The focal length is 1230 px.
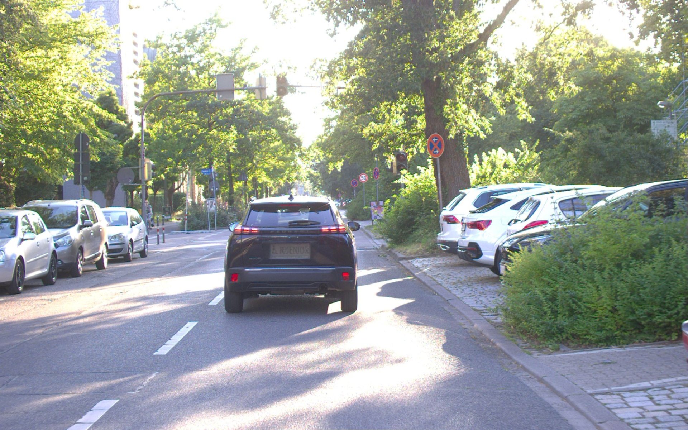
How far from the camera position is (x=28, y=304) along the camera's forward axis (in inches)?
738

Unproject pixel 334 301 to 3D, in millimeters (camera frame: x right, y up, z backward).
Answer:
(-92, -1163, -15829)

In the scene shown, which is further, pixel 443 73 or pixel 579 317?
pixel 443 73

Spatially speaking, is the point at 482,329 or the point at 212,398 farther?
the point at 482,329

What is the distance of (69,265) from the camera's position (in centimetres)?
2578

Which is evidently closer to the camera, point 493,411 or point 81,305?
point 493,411

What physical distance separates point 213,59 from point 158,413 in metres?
64.8

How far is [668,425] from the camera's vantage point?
8256 mm

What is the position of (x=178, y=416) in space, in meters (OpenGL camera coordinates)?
(-1.14, -1.43, -8.56)

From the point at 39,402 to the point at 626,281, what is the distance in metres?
6.31

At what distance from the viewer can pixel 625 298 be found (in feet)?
41.1

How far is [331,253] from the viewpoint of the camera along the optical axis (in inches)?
604

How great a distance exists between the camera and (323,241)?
605 inches

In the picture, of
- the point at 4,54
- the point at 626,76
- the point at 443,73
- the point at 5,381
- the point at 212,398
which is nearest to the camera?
the point at 212,398

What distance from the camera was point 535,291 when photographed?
533 inches

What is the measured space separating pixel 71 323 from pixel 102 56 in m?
27.8

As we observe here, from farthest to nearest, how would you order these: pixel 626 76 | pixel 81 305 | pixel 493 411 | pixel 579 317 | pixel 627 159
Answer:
pixel 626 76 > pixel 627 159 > pixel 81 305 > pixel 579 317 > pixel 493 411

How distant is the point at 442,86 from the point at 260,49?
43632mm

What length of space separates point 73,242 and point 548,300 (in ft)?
49.7

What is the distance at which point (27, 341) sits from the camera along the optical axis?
44.8 feet

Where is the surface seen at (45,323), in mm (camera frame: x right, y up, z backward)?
(-3765, -1426, -15609)

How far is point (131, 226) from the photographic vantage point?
1305 inches

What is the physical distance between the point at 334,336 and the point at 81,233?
44.9ft
